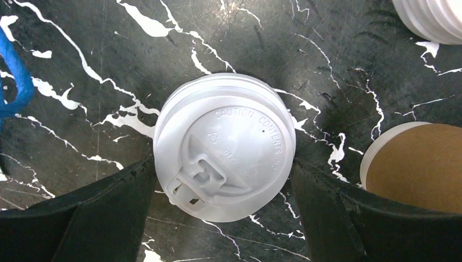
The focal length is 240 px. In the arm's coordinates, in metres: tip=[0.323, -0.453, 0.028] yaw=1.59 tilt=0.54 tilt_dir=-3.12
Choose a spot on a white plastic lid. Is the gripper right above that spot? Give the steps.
White plastic lid: at (225, 132)
Going straight down, the gripper lands at: (223, 161)
Error right in the image: about 0.001 m
Error up in the image: about 0.025 m
Image right, in the arm's axes = (cos(yaw), sin(yaw)) = (cos(1.59), sin(1.59)) = (-0.019, 1.000)
Image up, in the arm's axes = (-sin(yaw), cos(yaw)) = (-1.000, -0.019)
Move = error right * image right + error up * image up = 0.001 * (-0.019, 1.000) + 0.025 * (-1.000, -0.019) = (-0.025, 0.001) m
New position = tip + move = (0.323, -0.453) + (-0.025, 0.001) = (0.298, -0.452) m
Distance to move = sqrt((-0.025)^2 + 0.001^2) = 0.025 m
Lined up (within 0.02 m)? 0.025 >= 0.02, so no
